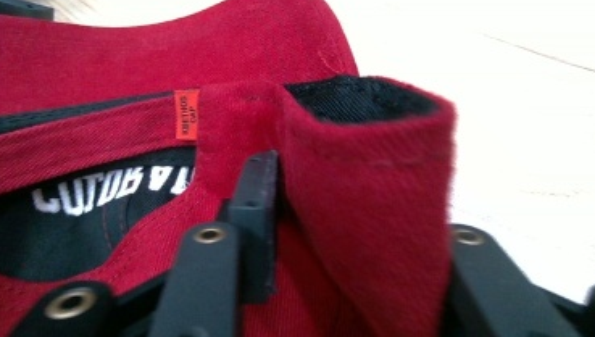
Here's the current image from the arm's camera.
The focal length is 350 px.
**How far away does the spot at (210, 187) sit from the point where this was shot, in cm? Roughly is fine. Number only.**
11

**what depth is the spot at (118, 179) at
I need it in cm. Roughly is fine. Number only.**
12

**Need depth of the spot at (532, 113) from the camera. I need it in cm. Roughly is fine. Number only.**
13

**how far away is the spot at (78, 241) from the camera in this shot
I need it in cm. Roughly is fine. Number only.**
11

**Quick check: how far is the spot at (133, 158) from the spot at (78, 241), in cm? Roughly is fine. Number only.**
3

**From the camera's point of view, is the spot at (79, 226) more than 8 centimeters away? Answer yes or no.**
yes

